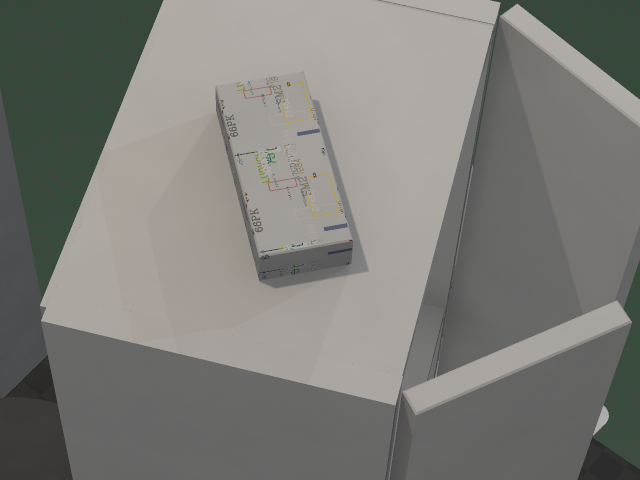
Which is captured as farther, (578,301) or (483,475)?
(578,301)

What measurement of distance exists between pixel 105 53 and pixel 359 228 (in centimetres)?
191.6

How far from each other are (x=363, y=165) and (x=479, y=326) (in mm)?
323

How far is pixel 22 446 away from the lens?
4.812 feet

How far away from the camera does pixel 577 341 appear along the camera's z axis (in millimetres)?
839

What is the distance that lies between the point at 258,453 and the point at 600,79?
10.58 inches

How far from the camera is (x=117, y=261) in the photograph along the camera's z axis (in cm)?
85.7

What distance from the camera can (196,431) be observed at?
0.892 metres

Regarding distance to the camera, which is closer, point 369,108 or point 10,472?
point 369,108

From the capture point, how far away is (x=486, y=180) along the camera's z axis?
1.067m

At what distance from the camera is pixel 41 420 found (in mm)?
1471

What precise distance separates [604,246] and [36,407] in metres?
0.632

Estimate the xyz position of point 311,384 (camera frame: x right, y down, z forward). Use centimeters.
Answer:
(-0.4, 6.8, 82.1)

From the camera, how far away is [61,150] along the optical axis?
2626 mm

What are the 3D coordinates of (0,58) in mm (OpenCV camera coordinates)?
(-499, -284, 2721)

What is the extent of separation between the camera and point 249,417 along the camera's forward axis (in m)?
0.864

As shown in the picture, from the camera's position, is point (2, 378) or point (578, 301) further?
point (2, 378)
